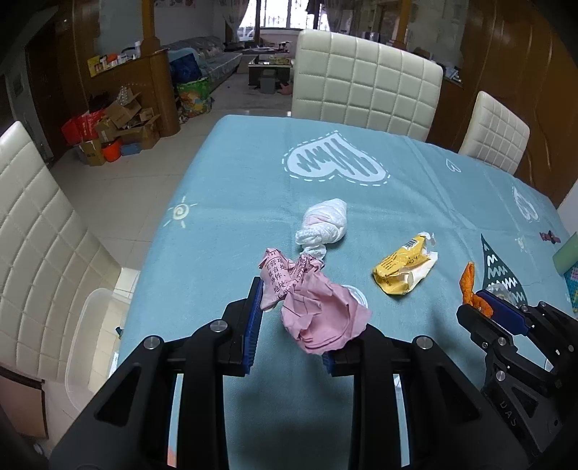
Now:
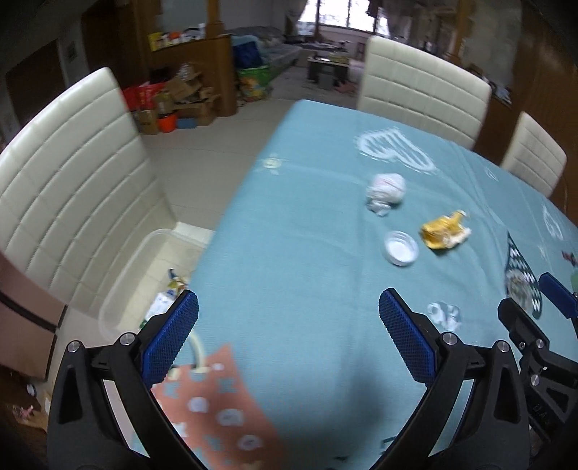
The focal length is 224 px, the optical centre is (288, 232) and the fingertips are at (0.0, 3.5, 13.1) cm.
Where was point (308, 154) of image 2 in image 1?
[222, 190]
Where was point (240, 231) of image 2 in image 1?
[148, 313]
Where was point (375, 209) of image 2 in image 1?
[307, 259]
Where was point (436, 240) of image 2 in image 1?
[395, 281]
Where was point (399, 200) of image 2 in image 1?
[339, 237]
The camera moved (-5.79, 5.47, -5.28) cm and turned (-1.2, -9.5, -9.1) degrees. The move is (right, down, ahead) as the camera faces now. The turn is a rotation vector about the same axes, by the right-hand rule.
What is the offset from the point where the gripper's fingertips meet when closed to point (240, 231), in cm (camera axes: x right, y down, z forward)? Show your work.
Match in image 1: (148, 313)
Lens distortion: too large to triangulate
Estimated depth ≈ 24.8 cm
Right of the camera = (x - centre x) × depth / focal length = (240 - 288) × 24.8 / 224 = -5.3 cm
Down from the camera = (y - centre y) × depth / focal length = (231 - 232) × 24.8 / 224 = -0.1 cm
Offset = (right, down, depth) - fingertips = (-5.3, -0.1, 24.8) - (0.0, 3.5, 13.1) = (-5.3, -3.6, 11.7) cm
Would closing now pinch that exact spot? no
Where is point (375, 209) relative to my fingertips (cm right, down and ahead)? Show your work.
Match in image 1: (307, 259)
Lens distortion: small
Without the rotation = (307, 259) rotated by (1.2, 9.5, 9.1) degrees = (341, 261)
Parallax in y = 261 - 209 = 52 px
Pixels from centre = 261 - 232 = 29 px
Depth = (focal length × move down - pixels from centre × move ahead) / parallax = (224 × 5.47 - 29 × (-5.28)) / 52 = (1225.28 - (-153.12)) / 52 = 1378.4 / 52 = 26.5 cm
Right of the camera ≈ 11.0 cm
Down from the camera ≈ -2.9 cm
Offset = (right, down, depth) - fingertips = (11.0, -2.9, 26.5) - (0.0, 3.5, 13.1) = (11.0, -6.4, 13.4) cm
Would closing now pinch that exact spot? no
